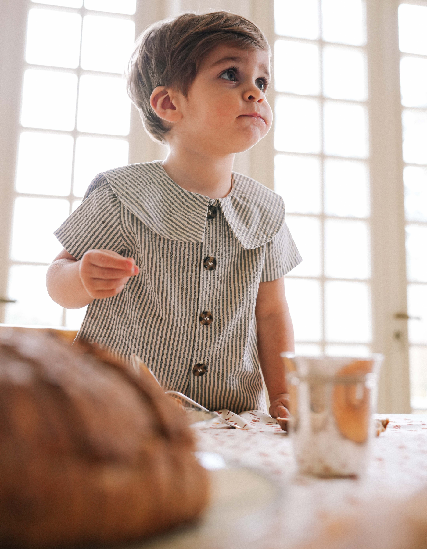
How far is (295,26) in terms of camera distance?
2344 millimetres

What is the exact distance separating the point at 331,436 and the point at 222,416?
335mm

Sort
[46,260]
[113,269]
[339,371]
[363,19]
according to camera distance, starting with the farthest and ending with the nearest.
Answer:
[363,19] > [46,260] > [113,269] > [339,371]

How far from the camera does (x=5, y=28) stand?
6.72 feet

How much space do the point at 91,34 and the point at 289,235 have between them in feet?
5.43

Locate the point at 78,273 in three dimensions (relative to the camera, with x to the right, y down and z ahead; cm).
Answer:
(-19, 0, 70)

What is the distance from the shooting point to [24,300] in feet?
6.44

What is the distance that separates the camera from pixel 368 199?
7.61 ft

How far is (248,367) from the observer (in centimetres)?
85

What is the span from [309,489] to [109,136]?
2.07 m

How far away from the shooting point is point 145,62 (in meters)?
1.07

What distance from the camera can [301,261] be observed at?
3.25 feet

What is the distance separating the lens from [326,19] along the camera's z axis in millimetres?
2393

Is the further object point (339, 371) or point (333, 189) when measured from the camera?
point (333, 189)

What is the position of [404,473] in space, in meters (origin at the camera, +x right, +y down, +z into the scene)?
(0.11, 0.12, 0.29)

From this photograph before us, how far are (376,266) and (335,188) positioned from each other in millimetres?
419

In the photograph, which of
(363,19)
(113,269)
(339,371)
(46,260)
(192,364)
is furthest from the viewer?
(363,19)

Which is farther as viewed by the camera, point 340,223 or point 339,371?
point 340,223

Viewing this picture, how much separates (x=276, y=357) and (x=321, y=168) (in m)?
1.62

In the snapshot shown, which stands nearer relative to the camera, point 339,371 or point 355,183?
point 339,371

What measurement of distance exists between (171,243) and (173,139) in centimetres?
29

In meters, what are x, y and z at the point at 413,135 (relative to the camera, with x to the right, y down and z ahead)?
(1.00, -0.69, 2.43)

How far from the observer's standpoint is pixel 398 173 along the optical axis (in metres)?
2.35
